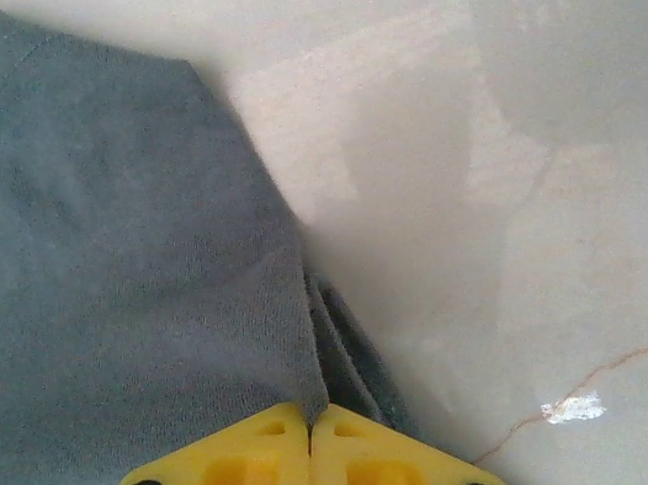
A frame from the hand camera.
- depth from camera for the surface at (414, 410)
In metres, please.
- Around 0.135 m
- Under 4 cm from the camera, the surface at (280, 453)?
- No
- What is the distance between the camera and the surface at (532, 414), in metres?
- Around 0.130 m
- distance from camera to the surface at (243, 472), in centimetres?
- Around 7.1 cm
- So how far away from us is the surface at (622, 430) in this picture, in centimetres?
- Around 12.7 cm
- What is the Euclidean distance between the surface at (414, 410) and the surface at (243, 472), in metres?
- Around 0.075 m
